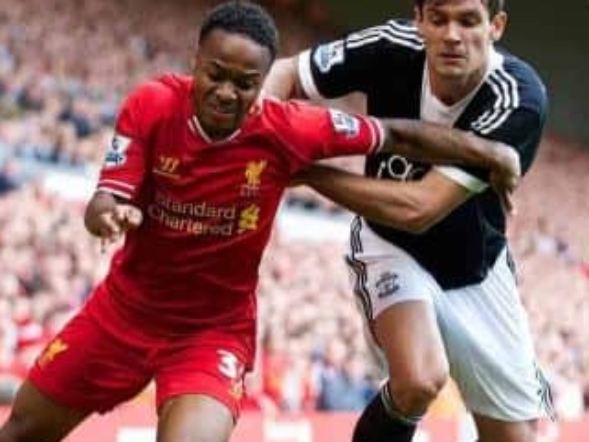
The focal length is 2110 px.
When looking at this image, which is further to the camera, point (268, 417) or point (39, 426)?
point (268, 417)

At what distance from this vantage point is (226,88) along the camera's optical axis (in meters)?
7.20

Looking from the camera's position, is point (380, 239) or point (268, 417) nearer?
point (380, 239)

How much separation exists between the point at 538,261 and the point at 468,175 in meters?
24.5

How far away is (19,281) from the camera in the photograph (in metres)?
19.1

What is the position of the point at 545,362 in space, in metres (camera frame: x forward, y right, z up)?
(26.05, 3.09, -1.74)

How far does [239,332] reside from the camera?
783 cm

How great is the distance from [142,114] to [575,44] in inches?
1575

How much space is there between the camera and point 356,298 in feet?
27.6

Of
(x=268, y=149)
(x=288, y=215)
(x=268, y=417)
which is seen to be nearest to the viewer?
(x=268, y=149)

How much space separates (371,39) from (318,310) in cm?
1445

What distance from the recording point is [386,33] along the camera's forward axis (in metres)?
8.27

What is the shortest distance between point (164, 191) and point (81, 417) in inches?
37.2

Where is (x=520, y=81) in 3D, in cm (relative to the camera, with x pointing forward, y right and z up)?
(807, 86, 53)

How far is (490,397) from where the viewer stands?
8.37 metres

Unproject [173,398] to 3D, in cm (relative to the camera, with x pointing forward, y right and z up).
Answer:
(754, -43, -64)

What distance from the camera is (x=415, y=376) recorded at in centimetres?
802

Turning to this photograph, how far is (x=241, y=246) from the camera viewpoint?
24.9ft

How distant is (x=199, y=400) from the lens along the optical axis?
7526 mm

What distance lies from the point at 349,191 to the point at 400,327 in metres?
0.76

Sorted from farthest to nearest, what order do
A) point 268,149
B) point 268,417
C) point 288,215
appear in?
point 288,215 → point 268,417 → point 268,149

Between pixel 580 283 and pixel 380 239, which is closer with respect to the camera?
pixel 380 239

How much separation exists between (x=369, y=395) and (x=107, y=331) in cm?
1445
